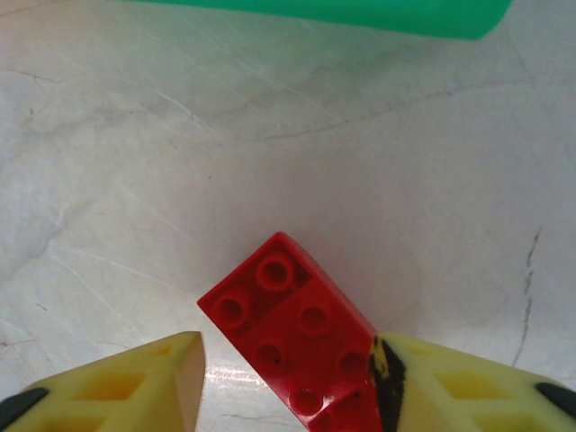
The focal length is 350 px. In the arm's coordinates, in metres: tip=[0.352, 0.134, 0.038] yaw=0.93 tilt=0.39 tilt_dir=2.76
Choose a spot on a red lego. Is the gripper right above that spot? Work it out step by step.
Red lego: pixel (279, 308)
Going straight down, the gripper lands at: (290, 345)
Gap right in the picture ≈ -0.003 m
Gap up in the picture ≈ 0.010 m
Picture right, in the arm's axes = (cos(yaw), sin(yaw)) = (cos(0.93), sin(0.93)) = (0.598, 0.802)
Picture up, in the arm's axes = (-sin(yaw), cos(yaw)) = (-0.802, 0.598)
Move = gap right * picture right + gap up * picture up = -0.003 * (0.598, 0.802) + 0.010 * (-0.802, 0.598) = (-0.010, 0.004) m
Goal = tip + move = (0.352, 0.134) + (-0.010, 0.004) = (0.342, 0.138) m
Length of the move = sqrt((-0.010)^2 + 0.004^2) = 0.011 m
Lined up (within 0.02 m)? 0.011 < 0.02, so yes
